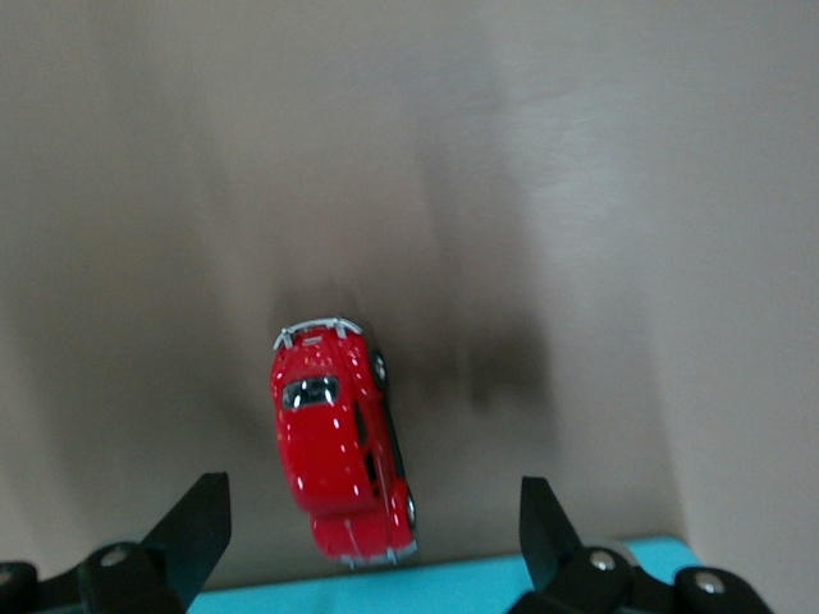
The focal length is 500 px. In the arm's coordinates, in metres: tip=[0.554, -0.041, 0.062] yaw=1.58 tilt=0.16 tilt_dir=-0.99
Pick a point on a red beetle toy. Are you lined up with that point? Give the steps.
Red beetle toy: at (341, 441)
Going straight down, the gripper lands at: (397, 437)
Gap right in the image: about -0.017 m
Gap up in the image: about 0.009 m
Image right, in the arm's axes = (cos(yaw), sin(yaw)) = (cos(1.58), sin(1.58)) = (-0.009, 1.000)
Image up, in the arm's axes = (-sin(yaw), cos(yaw)) = (-1.000, -0.009)
Move = gap right * image right + gap up * image up = -0.017 * (-0.009, 1.000) + 0.009 * (-1.000, -0.009) = (-0.009, -0.017) m
Goal = tip + move = (0.554, -0.041) + (-0.009, -0.017) = (0.545, -0.058) m
Distance to move = sqrt((-0.009)^2 + (-0.017)^2) = 0.019 m
Lined up (within 0.02 m)? 0.019 < 0.02, so yes
